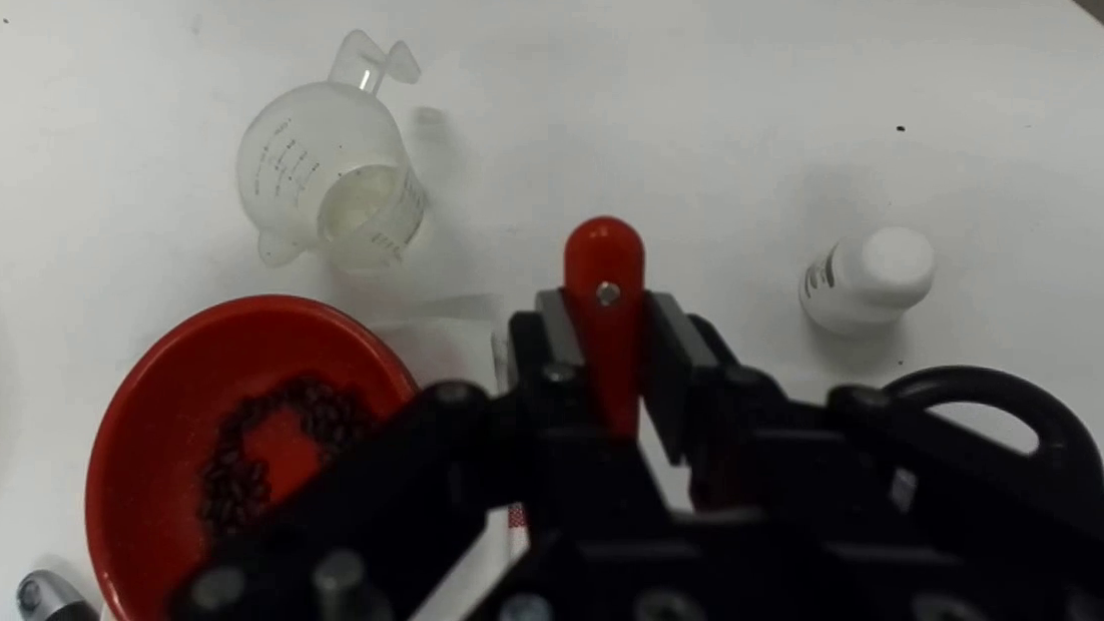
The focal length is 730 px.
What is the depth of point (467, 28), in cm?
44.4
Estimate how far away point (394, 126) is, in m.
0.354
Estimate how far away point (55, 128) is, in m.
0.479
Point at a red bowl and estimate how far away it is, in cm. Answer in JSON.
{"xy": [264, 339], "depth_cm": 36.0}
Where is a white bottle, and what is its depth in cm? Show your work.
Position in the image: (866, 281)
Edges: (838, 242), (899, 316)
Size in the image = √((899 - 838)² + (316 - 242)²) = 96 px
Real size ≈ 4.2 cm
Depth = focal length × real size / size in the image = 730 × 4.2 / 96 = 31.9 cm
